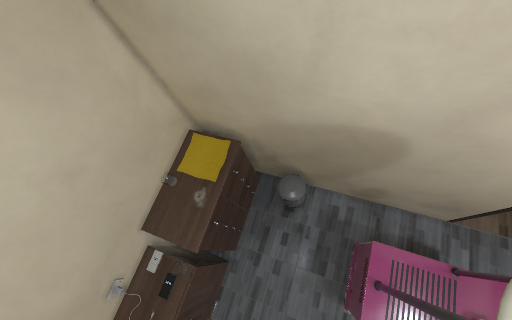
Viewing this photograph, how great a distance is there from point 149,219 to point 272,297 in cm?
132.5

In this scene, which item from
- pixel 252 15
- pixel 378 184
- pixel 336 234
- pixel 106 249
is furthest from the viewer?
pixel 336 234

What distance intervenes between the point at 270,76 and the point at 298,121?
1.174 ft

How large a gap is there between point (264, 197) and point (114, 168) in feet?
4.940

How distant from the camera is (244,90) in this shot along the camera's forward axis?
1.149 metres

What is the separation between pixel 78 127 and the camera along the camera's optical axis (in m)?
0.979

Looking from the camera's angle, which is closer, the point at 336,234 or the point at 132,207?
the point at 132,207

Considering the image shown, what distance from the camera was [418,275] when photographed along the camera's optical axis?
1.360m

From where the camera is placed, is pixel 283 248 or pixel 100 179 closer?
pixel 100 179

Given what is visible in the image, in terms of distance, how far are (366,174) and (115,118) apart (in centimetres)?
164.9

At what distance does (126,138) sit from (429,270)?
1.980 meters

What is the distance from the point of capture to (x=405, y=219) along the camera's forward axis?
2035mm

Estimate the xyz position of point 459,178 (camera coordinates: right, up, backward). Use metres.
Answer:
(1.162, -0.106, -1.249)

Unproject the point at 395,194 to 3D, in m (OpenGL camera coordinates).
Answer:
(1.140, -0.282, -1.787)

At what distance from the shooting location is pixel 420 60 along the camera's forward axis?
2.270ft

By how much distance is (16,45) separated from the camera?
2.429 ft

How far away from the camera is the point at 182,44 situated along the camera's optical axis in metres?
0.982

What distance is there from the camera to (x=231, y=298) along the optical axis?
6.776ft

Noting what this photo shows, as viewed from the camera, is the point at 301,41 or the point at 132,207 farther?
the point at 132,207

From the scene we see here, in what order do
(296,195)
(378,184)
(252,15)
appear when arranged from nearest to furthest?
(252,15) < (378,184) < (296,195)

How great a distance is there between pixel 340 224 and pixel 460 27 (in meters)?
1.854

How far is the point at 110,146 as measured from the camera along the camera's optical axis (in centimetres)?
114.4

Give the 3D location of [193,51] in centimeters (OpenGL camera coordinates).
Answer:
(-28.6, 49.7, -100.1)
